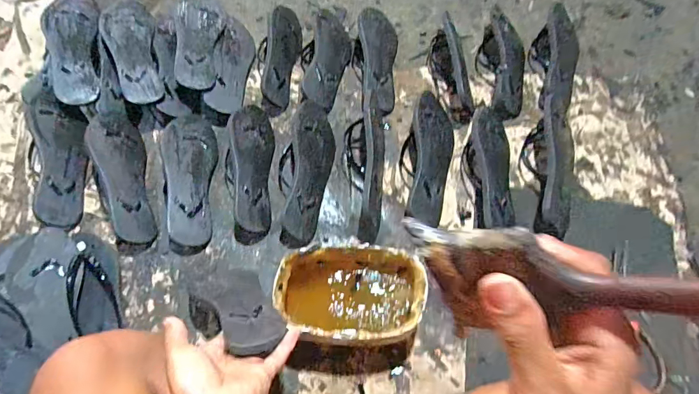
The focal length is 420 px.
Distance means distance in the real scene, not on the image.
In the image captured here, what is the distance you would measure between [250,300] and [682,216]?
664 millimetres

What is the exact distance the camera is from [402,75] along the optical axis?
2.624 feet

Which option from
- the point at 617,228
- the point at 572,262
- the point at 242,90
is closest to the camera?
the point at 572,262

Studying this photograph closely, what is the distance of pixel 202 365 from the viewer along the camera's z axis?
36.0 centimetres

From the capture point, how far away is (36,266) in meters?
0.555

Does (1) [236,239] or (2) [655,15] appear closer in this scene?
(1) [236,239]

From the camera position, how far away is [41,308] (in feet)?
1.752

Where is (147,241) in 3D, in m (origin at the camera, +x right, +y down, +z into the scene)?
(-0.316, 0.069, 0.636)

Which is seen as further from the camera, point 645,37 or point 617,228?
point 645,37

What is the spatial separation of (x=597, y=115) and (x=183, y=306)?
0.756 meters

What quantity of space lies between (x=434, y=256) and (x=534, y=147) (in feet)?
1.853

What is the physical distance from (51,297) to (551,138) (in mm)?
769

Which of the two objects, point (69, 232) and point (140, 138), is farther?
point (140, 138)

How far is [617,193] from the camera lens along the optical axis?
682mm

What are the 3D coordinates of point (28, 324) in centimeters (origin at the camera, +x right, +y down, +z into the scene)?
(-41.1, 16.3, 51.3)

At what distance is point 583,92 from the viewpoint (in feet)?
2.555

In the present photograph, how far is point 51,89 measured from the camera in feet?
2.154

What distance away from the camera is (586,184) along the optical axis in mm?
696

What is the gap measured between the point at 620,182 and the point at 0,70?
112.2 centimetres

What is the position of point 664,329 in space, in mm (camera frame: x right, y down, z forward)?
(426, 180, 584)

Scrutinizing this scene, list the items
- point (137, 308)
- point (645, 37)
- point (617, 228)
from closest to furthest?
point (137, 308) → point (617, 228) → point (645, 37)

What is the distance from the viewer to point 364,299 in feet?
1.939

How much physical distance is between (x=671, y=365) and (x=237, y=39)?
85.2 cm
